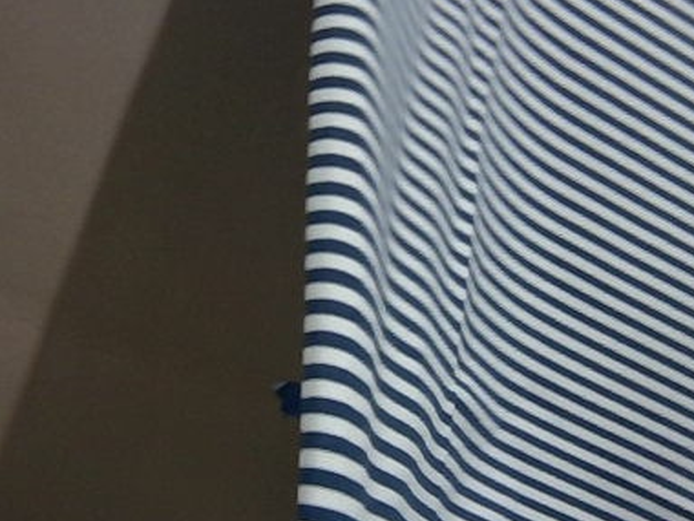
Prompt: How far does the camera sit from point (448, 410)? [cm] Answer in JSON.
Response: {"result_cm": 20.5}

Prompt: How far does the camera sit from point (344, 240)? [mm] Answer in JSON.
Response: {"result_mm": 154}

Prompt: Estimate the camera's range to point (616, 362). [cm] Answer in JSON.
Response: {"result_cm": 23.8}

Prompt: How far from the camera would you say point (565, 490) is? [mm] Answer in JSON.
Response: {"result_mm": 224}

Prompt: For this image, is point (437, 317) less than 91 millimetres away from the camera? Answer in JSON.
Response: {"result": false}

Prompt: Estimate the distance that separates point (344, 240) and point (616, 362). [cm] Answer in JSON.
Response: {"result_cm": 11.5}

